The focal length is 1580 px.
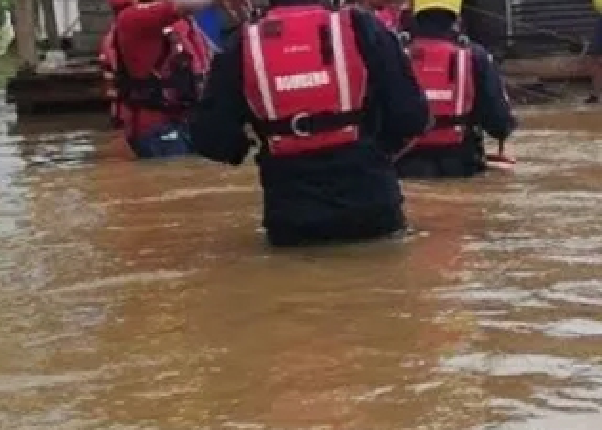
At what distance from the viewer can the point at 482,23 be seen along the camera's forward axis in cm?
1751

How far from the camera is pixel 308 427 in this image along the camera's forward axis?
12.7 feet

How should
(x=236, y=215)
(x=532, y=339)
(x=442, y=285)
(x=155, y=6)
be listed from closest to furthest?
(x=532, y=339) < (x=442, y=285) < (x=236, y=215) < (x=155, y=6)

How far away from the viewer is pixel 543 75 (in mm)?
15706

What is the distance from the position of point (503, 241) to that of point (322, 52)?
1.16m

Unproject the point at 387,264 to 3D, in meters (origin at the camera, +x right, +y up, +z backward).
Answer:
(0.32, -0.19, -5.94)

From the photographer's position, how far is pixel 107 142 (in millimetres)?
12433

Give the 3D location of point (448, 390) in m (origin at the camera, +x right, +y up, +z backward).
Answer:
(0.38, -0.46, -4.13)

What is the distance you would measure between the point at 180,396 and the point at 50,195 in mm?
4993

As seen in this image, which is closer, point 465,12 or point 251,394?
point 251,394

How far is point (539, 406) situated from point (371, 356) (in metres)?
0.73

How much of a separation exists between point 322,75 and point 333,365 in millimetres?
1788

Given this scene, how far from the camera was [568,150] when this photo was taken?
10.5 meters

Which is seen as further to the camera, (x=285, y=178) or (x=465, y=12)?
(x=465, y=12)

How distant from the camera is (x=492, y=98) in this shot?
25.6 ft

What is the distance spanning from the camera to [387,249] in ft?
20.4

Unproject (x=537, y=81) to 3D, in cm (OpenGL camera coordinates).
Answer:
(237, 133, -1566)

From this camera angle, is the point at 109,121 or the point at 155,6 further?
the point at 109,121

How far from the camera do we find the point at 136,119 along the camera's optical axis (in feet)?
32.3

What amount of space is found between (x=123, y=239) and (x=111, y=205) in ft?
4.16

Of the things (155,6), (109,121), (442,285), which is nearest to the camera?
(442,285)

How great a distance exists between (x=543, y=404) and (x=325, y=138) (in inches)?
92.5

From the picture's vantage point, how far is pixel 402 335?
15.7 feet
